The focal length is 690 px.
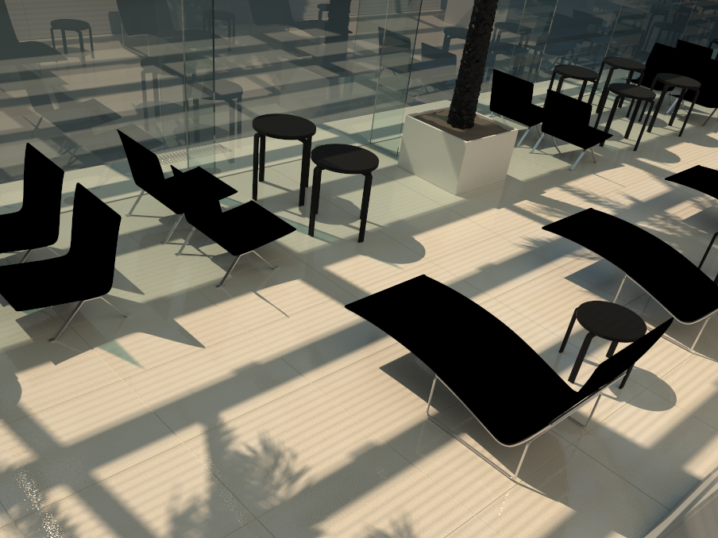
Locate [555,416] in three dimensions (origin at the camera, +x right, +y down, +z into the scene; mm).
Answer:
(1206, 896, 4176)

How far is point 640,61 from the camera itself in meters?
14.2

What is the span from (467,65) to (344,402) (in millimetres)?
5022

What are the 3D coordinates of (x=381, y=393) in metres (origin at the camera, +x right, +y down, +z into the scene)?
(0.17, 0.95, 5.23)

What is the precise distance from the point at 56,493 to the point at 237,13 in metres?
5.37

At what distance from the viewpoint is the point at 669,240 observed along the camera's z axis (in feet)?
27.3

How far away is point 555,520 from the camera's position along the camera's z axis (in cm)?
431

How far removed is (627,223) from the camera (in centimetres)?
742

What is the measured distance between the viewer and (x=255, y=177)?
306 inches

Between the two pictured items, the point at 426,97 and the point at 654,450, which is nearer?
the point at 654,450

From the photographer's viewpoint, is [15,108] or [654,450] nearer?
[654,450]

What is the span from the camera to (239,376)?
5.20m

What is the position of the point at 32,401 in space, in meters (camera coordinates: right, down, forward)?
(-2.27, 0.91, 4.69)

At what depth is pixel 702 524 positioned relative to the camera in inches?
119

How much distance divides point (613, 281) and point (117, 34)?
5.36 meters

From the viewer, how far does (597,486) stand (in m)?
4.63

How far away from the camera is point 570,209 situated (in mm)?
8767

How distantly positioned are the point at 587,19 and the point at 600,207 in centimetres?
467

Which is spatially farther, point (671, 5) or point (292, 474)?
point (671, 5)

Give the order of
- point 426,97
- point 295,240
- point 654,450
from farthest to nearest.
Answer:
point 426,97 > point 295,240 > point 654,450

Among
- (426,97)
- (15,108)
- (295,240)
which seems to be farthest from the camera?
(426,97)

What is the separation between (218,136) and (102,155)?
1384mm

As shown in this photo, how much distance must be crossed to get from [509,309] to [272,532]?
3.45 metres
